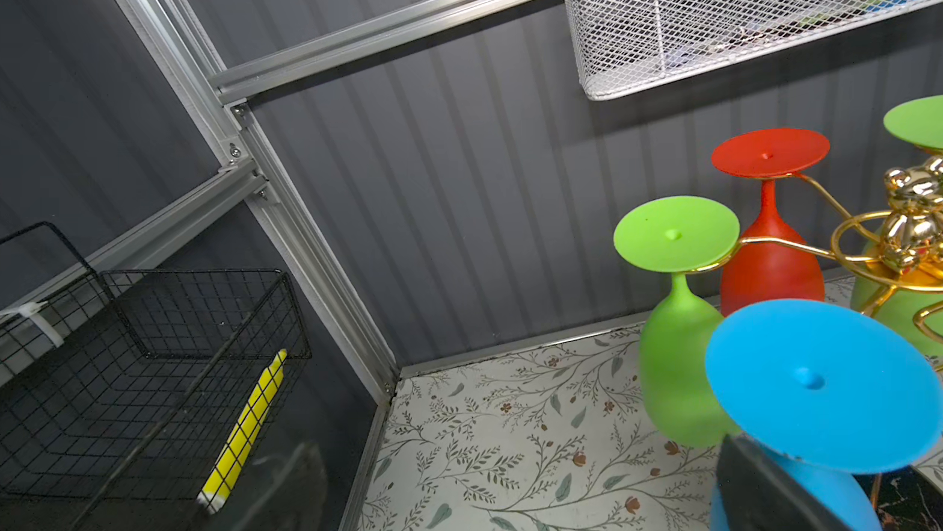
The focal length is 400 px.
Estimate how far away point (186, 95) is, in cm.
45.9
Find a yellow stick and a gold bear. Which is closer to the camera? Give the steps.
Yellow stick: at (237, 448), depth ≈ 26.4 cm
Gold bear: at (915, 229), depth ≈ 20.1 cm
Compare the depths: 20.1 < 26.4
Answer: gold bear
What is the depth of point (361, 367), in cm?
66.9
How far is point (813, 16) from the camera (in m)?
0.360
